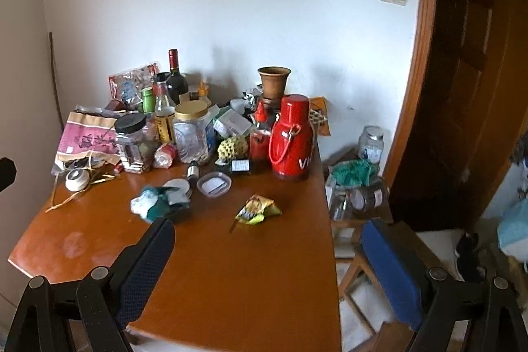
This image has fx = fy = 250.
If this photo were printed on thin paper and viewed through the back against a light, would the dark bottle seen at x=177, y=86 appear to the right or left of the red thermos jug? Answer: Right
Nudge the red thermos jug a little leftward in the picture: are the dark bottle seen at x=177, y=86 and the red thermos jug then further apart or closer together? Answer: Closer together
